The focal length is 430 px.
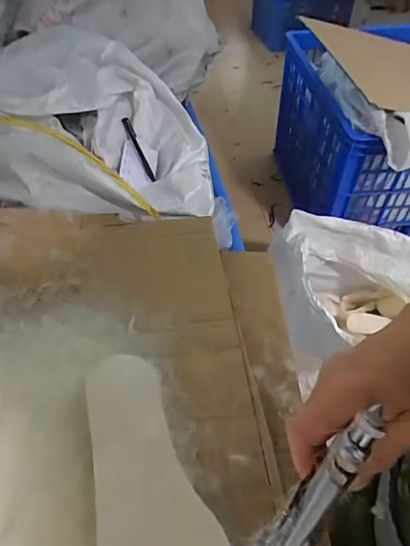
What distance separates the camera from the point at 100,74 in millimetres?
791

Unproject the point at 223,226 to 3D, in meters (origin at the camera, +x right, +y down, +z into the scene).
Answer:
(0.039, -0.100, 0.916)

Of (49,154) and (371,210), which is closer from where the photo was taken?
(49,154)

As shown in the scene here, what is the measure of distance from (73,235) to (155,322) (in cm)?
17.8

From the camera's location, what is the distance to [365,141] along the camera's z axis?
3.837 feet

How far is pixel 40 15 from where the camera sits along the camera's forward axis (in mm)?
871

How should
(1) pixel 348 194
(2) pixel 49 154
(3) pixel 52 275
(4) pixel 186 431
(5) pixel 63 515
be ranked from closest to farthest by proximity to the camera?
(5) pixel 63 515
(4) pixel 186 431
(3) pixel 52 275
(2) pixel 49 154
(1) pixel 348 194

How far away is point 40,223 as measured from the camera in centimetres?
56.5

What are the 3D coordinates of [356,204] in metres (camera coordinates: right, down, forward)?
(0.476, -0.216, 1.360)

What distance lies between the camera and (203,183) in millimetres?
789

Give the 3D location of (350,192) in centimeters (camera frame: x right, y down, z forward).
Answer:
(44.2, -24.6, 131.5)

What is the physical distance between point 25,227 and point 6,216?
0.094 ft

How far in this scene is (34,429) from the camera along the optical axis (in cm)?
39.9

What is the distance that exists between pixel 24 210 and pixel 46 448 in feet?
1.029

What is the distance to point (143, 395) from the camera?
0.405 meters

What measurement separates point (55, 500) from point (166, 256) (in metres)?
0.302

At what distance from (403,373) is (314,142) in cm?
130.3

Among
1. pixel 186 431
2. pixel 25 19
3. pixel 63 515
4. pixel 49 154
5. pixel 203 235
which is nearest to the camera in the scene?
pixel 63 515

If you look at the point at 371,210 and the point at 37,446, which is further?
the point at 371,210

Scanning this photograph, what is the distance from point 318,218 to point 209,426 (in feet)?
2.776

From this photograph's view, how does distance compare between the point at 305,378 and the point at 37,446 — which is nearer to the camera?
the point at 37,446

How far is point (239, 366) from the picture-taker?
17.80 inches

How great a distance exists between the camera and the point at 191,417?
417 mm
